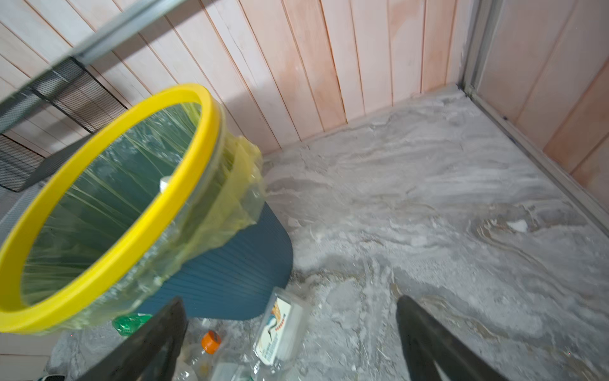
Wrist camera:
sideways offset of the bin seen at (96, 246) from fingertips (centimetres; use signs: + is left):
26.1
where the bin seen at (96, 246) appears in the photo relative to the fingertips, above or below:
above
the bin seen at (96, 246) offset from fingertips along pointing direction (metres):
0.167
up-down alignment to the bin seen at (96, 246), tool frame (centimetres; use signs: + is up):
-11.2
